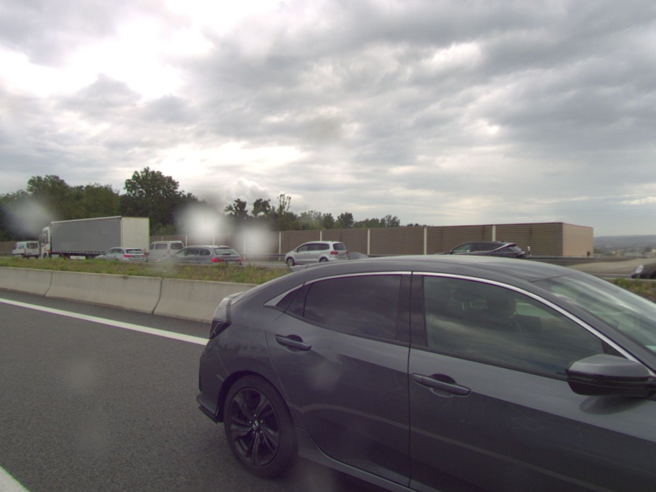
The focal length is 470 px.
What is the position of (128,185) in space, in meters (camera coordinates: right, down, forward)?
(-30.06, -8.88, 68.00)

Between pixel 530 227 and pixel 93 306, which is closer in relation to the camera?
pixel 93 306

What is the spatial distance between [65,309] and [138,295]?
2.13 m

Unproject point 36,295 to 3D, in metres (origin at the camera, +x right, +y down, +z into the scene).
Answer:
(-9.13, 1.50, 13.99)

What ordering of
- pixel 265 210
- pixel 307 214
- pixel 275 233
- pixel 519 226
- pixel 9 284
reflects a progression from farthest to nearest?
pixel 307 214 > pixel 265 210 > pixel 275 233 > pixel 519 226 > pixel 9 284

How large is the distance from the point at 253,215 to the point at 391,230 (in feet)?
69.0

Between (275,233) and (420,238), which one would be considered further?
(275,233)

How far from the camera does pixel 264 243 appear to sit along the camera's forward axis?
151 feet

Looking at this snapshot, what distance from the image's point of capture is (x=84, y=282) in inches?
491

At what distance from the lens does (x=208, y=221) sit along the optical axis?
71.5 meters

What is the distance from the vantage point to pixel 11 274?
15.9m

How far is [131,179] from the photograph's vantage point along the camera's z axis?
67413mm

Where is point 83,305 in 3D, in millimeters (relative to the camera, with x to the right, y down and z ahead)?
(-6445, 1530, 11862)

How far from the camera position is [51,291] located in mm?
13482

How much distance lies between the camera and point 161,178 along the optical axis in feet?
232

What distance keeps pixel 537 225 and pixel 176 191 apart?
2189 inches

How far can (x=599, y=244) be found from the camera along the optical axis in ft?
96.9

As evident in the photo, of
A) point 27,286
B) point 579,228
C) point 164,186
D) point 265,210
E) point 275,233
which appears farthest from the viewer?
point 164,186

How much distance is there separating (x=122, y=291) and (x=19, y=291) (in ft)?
21.3

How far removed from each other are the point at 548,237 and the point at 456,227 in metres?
6.02

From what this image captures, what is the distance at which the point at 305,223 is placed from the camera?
6309cm

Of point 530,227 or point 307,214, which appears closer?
point 530,227

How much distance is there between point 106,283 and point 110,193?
70.6 metres
